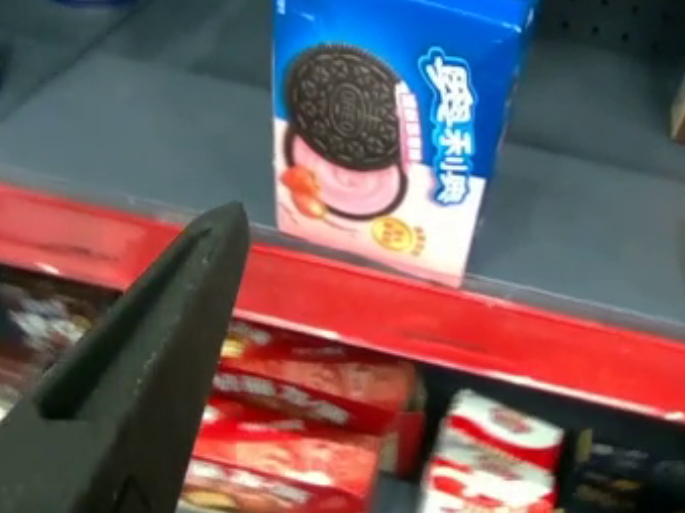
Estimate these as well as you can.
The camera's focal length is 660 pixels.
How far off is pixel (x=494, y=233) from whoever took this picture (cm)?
Estimated at 35.4 centimeters.
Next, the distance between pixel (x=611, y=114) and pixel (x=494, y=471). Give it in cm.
About 32.8 centimeters apart.
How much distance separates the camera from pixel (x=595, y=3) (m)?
Depth: 0.519 meters.
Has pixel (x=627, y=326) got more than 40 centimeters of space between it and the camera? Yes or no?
No.
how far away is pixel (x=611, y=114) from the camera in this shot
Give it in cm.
Depth: 44.9 centimeters.
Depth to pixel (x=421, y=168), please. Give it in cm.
28.5 centimeters, roughly.
